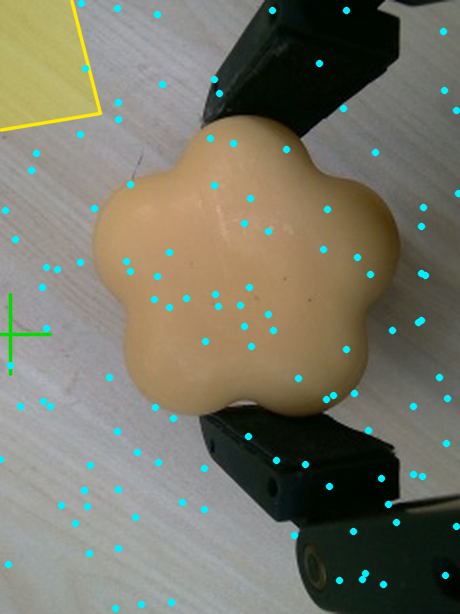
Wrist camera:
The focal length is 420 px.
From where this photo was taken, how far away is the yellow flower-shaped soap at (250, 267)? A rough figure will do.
80 mm
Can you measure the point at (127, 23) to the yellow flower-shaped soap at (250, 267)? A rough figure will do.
108 mm
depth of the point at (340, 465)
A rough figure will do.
71 mm
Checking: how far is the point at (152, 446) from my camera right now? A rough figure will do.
137 mm
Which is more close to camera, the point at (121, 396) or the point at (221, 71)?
the point at (221, 71)
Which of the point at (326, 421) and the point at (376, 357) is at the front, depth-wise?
the point at (326, 421)
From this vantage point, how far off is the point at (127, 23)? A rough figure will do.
134 mm
